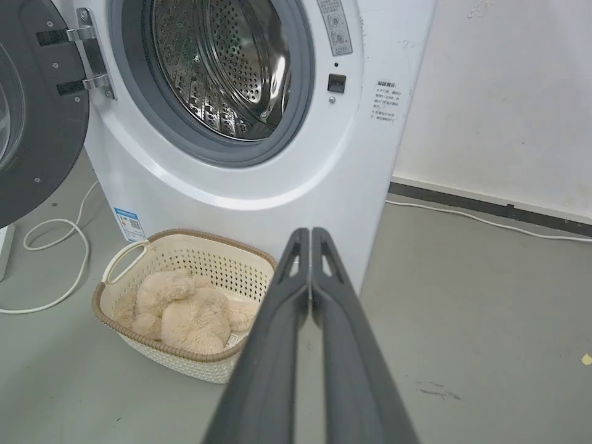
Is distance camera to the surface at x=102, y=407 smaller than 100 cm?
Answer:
Yes
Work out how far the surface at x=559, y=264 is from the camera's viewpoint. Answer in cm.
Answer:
80.2
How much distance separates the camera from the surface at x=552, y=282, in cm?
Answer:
75.6
